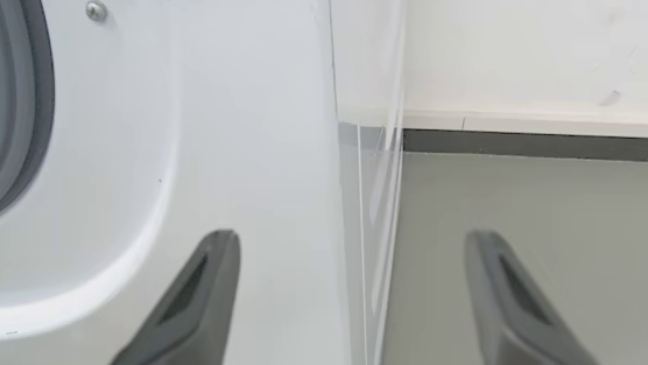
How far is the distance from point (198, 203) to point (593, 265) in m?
0.607

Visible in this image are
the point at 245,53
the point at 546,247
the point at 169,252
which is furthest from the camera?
the point at 546,247

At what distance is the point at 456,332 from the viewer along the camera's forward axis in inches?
25.88

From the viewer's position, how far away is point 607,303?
67.4 centimetres

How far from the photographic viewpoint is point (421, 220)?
0.817 m

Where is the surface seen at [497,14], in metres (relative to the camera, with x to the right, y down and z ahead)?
(0.235, -0.230, 0.793)

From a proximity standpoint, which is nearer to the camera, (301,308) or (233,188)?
(233,188)

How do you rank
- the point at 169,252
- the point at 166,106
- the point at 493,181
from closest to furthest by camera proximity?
1. the point at 166,106
2. the point at 169,252
3. the point at 493,181

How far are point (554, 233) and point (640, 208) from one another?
142mm

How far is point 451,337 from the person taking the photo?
65.2 cm

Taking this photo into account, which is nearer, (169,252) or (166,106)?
(166,106)

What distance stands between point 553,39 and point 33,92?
2.312 feet

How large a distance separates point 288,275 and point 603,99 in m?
0.700

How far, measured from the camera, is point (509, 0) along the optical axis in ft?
2.555

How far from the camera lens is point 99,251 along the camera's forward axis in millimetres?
345

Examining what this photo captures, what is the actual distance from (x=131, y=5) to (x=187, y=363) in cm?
19.8

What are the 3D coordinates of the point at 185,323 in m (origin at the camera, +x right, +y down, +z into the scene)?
(-0.021, 0.021, 0.087)

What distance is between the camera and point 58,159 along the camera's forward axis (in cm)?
30.8

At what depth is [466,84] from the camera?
34.03 inches

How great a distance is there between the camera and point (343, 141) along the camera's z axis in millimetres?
262

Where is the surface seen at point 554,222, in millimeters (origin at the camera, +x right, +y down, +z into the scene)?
(319, 54, 791)
